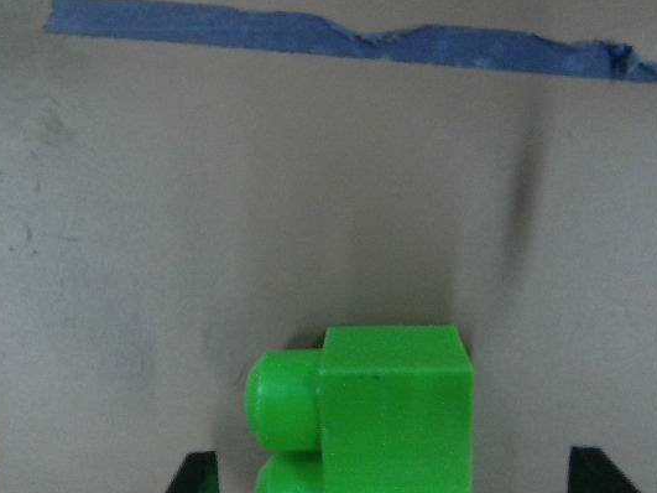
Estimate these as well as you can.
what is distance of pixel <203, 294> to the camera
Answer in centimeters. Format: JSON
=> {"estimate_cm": 16.9}
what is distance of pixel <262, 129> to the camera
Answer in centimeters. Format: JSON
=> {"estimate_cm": 15.8}
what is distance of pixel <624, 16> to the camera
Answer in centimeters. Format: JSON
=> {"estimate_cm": 14.7}
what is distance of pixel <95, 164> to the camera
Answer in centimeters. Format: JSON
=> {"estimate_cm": 16.3}
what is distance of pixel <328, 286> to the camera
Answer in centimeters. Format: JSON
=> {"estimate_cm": 16.6}
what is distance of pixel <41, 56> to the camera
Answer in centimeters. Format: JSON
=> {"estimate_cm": 15.8}
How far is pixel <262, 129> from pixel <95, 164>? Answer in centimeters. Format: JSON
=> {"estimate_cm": 4.8}
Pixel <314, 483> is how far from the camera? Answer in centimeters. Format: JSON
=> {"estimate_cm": 15.1}
